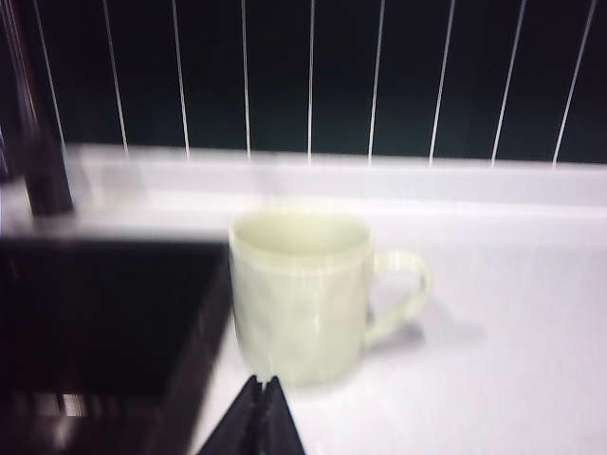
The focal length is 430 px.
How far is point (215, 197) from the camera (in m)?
0.557
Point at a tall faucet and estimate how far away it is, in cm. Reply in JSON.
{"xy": [32, 156], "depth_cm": 45.1}
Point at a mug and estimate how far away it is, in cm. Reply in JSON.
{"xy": [304, 265], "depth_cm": 23.6}
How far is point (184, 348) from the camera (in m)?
0.301
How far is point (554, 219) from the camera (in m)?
0.532
